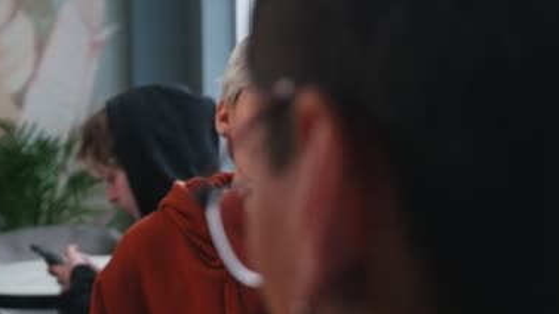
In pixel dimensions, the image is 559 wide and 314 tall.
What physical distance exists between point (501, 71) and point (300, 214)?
0.11m

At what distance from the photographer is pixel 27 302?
2989mm

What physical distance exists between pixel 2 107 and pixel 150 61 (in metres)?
0.73

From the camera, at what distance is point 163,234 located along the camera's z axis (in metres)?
1.61

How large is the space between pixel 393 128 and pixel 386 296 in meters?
0.07

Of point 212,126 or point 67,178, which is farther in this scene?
point 67,178

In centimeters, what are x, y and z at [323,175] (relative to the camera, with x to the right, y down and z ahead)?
(2, 1, 42)

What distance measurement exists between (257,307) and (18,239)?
8.69 ft

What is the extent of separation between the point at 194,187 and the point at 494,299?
1.08 m

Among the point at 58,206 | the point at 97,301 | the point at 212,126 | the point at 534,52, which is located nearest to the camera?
the point at 534,52

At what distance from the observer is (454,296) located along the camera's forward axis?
42 cm

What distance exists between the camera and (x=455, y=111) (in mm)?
396

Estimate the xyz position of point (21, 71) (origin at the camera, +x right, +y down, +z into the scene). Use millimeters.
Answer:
(-1228, -406, 4841)

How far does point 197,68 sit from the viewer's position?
4713 millimetres

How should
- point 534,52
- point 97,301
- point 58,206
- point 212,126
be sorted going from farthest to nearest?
point 58,206 > point 212,126 > point 97,301 > point 534,52

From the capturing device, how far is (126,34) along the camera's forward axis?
494 cm

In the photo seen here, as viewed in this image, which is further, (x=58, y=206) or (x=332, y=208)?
(x=58, y=206)

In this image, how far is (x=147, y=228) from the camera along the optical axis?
1624mm

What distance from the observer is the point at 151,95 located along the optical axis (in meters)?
2.53

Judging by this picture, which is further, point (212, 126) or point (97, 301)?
point (212, 126)

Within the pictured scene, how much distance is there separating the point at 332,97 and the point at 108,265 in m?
1.26

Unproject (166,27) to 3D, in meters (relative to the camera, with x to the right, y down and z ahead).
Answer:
(-0.54, -0.63, 4.87)

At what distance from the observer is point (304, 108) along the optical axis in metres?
0.43
